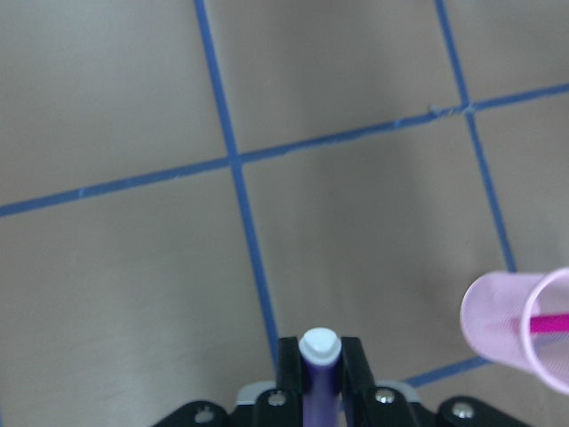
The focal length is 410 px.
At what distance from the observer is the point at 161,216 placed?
368 millimetres

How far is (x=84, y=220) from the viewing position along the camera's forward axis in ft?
1.18

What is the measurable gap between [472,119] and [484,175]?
0.06 m

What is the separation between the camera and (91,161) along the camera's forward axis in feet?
1.20

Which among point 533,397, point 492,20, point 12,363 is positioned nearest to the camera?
point 12,363

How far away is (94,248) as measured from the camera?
0.36m

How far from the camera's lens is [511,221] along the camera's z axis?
15.97 inches

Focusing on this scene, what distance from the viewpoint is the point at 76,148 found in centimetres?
36.4

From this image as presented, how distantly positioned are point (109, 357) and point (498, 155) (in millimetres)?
409

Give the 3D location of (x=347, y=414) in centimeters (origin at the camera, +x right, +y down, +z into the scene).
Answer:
(2.1, 6.8, 14.1)

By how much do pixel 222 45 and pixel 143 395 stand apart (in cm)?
32.1

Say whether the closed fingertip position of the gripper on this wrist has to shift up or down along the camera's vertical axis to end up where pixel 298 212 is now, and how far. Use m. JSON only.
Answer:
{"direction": "up", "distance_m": 0.060}

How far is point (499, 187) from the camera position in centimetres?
40.7

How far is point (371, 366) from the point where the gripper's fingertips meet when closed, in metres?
0.24

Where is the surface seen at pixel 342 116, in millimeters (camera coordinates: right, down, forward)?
(53, -95, 394)

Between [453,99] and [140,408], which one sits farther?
[453,99]

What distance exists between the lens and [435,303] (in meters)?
0.39

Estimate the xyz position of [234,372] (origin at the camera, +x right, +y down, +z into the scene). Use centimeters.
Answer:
(-4.6, 13.9, 36.4)

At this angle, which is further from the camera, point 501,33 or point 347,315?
point 501,33

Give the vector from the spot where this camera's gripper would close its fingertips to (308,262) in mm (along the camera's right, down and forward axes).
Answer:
(8, -14, 219)

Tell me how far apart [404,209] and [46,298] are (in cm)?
33.0

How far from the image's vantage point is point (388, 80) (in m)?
0.40

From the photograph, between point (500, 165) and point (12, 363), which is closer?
point (12, 363)

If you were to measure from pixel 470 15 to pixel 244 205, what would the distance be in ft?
0.98

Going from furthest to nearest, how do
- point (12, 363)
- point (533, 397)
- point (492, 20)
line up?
point (492, 20) > point (533, 397) > point (12, 363)

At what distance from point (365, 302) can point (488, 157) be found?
188mm

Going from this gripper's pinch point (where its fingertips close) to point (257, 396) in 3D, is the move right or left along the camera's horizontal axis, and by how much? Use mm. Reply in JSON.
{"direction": "left", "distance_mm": 21}
